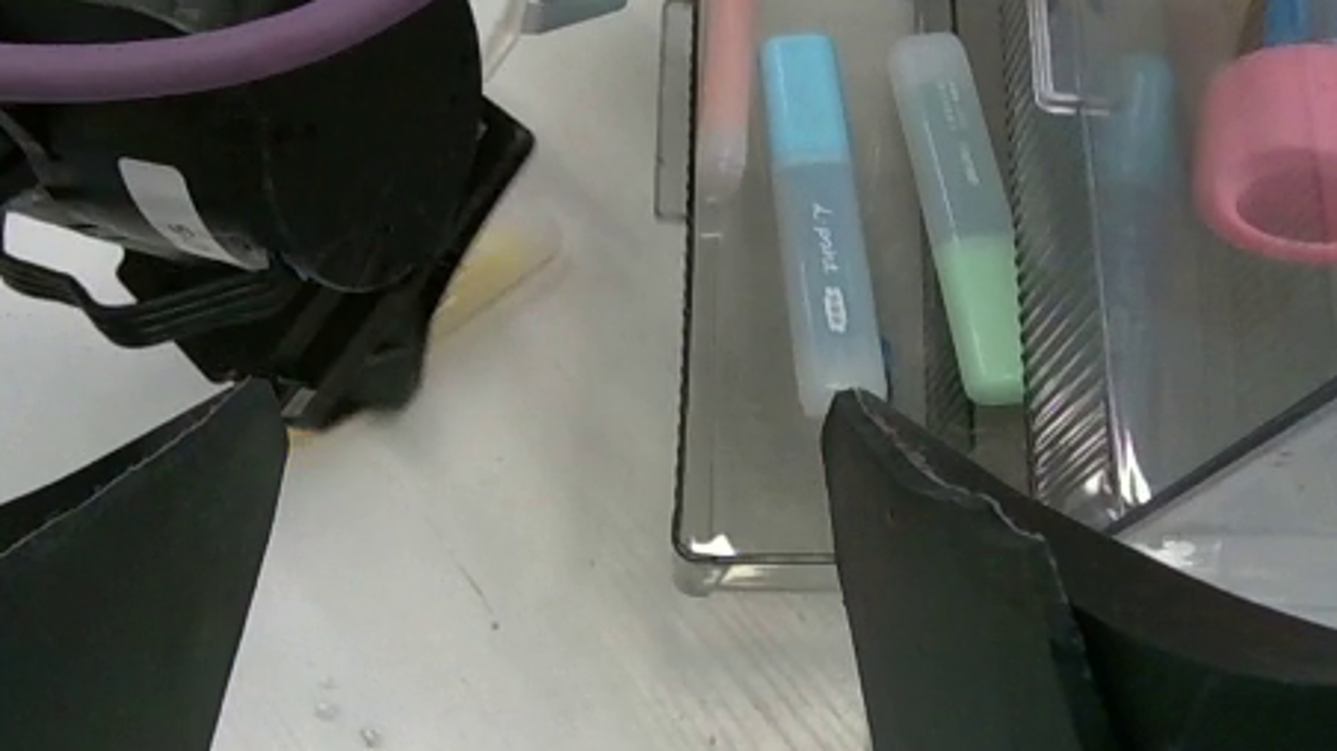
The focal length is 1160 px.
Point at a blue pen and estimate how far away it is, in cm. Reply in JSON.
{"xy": [814, 184], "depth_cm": 32.8}
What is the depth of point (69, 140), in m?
0.177
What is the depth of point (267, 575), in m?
0.360
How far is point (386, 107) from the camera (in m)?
0.177
